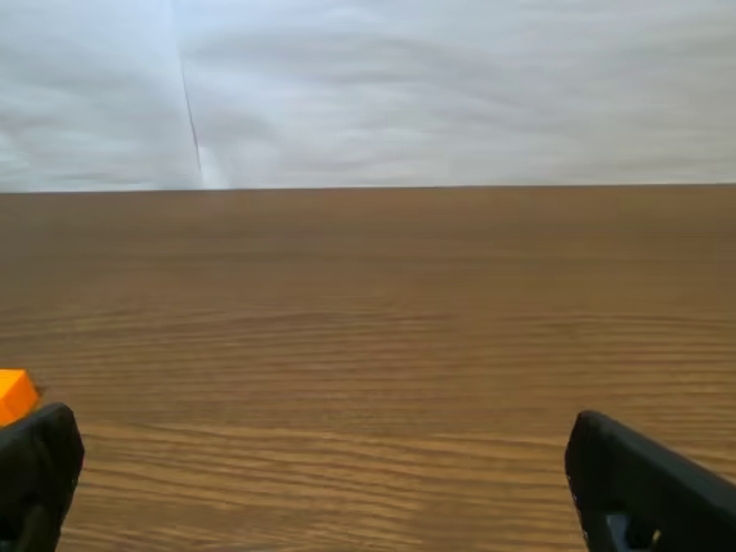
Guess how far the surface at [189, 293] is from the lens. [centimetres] 44.1 cm
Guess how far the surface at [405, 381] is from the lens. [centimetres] 35.2 cm
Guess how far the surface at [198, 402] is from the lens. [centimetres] 33.2 cm
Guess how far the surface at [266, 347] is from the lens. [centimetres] 38.1 cm
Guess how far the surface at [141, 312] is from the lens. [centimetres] 41.9 cm
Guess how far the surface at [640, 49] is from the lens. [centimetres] 54.9 cm
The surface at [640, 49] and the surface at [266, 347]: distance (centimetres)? 49.2 cm
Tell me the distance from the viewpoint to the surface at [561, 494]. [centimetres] 28.0 cm
